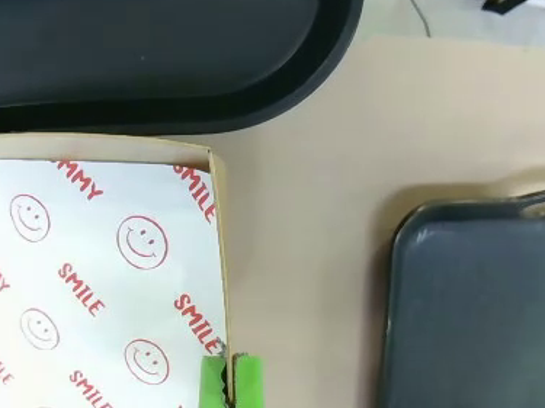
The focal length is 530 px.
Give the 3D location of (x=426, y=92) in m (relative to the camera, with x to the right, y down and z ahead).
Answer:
(0.099, -0.072, 0.325)

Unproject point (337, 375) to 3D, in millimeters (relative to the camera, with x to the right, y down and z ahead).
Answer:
(48, 122, 363)

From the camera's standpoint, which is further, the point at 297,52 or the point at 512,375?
the point at 512,375

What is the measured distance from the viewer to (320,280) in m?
0.346

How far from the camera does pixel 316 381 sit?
0.363 metres

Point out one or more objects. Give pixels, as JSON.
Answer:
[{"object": "box", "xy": [61, 305]}]

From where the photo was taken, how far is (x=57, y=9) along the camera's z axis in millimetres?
286

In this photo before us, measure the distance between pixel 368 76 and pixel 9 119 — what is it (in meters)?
0.223

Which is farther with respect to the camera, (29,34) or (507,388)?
(507,388)

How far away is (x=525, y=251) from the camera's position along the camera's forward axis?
35.4cm

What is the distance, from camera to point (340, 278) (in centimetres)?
34.7

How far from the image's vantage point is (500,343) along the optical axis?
368 millimetres

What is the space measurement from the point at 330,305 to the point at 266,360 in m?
0.059

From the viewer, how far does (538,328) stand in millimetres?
370

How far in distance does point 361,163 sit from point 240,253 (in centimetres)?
9.6

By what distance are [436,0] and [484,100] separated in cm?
93.9

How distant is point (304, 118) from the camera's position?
321 millimetres
